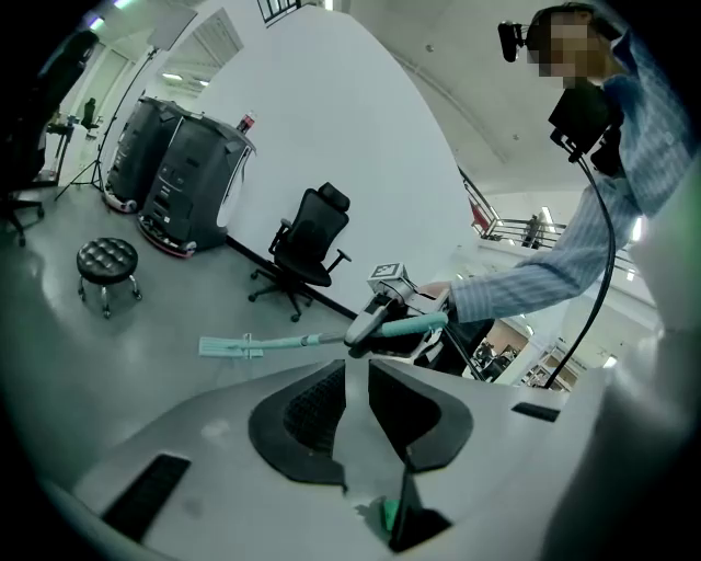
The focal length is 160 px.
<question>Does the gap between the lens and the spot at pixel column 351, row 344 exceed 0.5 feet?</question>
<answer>yes</answer>
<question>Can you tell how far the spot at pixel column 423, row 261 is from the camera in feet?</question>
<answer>6.6 feet</answer>
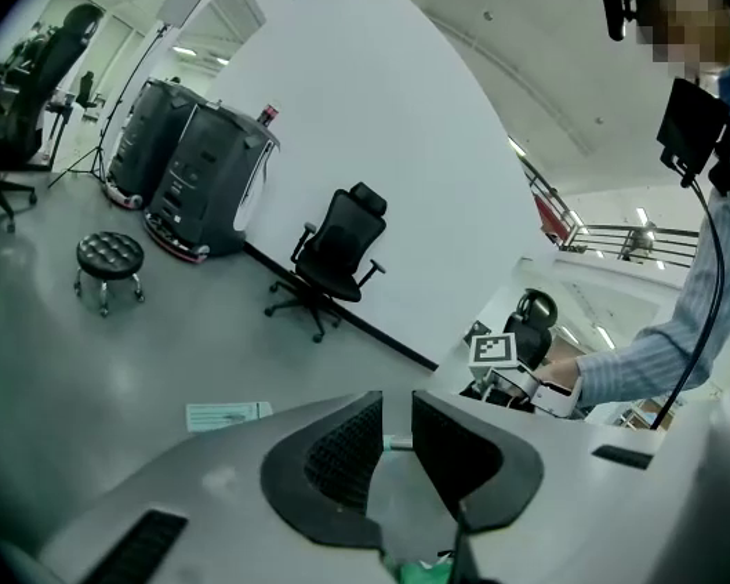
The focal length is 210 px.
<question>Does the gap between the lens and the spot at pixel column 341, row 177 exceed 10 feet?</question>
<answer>no</answer>
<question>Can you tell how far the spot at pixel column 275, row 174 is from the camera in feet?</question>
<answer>5.6 feet</answer>
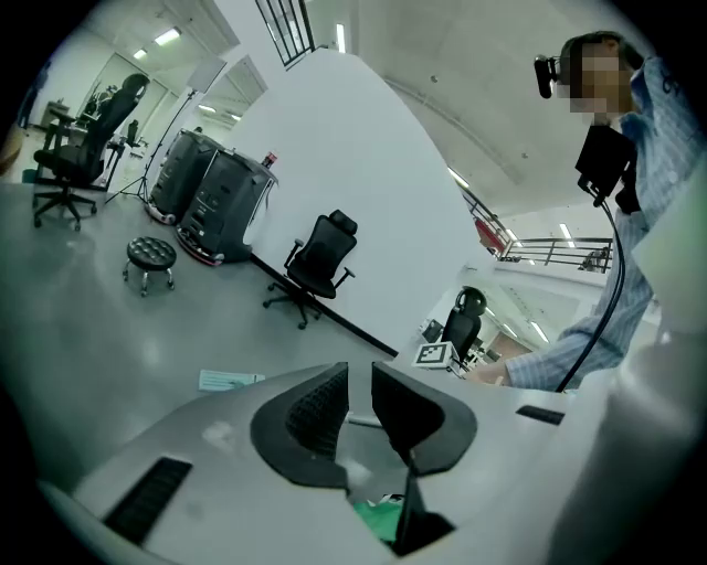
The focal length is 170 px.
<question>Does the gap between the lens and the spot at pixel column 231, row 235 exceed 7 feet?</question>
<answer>no</answer>
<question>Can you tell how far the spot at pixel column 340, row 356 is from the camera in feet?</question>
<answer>5.0 feet</answer>
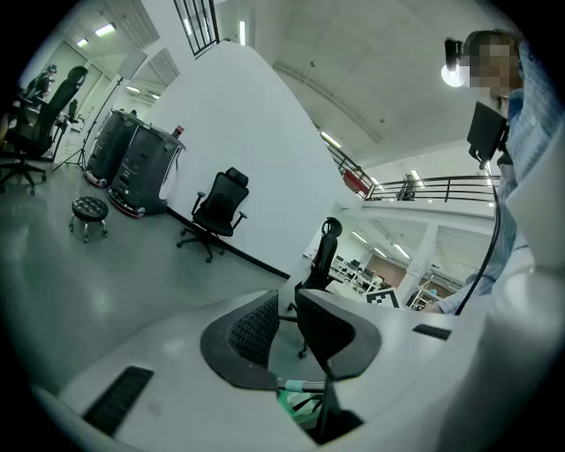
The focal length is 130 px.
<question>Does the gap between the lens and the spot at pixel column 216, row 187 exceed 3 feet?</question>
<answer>yes</answer>
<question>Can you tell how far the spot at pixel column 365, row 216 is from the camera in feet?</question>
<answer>13.5 feet</answer>
